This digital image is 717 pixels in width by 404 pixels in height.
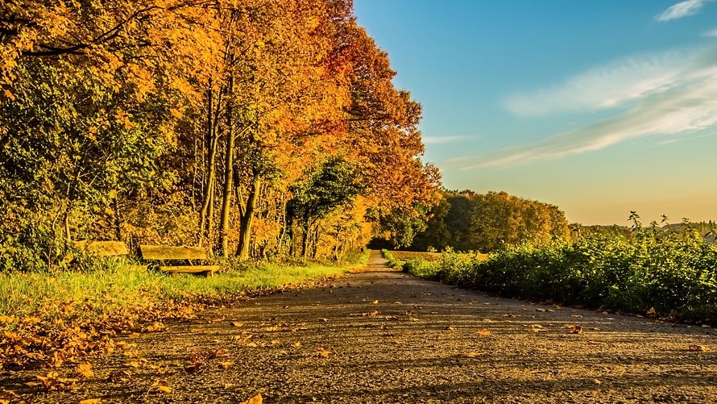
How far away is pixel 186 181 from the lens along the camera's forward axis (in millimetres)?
17944

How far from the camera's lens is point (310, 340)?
190 inches

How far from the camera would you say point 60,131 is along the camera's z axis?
909 cm

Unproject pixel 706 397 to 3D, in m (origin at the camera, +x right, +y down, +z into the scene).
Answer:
(1.90, 1.06, 2.70)

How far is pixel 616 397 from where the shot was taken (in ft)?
8.99

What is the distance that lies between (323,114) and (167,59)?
25.3ft

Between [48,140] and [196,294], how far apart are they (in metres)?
3.75

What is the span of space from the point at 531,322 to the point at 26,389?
16.2ft

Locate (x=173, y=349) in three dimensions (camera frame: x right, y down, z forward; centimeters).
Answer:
(-161, 128, 453)

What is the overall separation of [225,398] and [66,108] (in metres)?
8.12

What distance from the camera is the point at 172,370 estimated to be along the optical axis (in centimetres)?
371

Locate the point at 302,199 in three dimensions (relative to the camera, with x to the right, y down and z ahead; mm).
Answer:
(-2621, -151, 23804)

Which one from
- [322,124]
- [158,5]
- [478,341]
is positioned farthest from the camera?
[322,124]

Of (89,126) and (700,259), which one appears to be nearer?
(700,259)

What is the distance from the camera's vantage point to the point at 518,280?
1168 centimetres

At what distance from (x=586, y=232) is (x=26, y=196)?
1059 cm

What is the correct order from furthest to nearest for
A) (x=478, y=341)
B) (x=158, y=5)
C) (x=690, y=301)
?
(x=158, y=5), (x=690, y=301), (x=478, y=341)

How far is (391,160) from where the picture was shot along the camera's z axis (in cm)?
2204

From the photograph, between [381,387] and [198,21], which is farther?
[198,21]

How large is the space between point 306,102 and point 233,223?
7.17m

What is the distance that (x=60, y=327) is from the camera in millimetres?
5230

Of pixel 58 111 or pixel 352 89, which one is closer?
pixel 58 111

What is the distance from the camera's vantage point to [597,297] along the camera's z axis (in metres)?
8.54
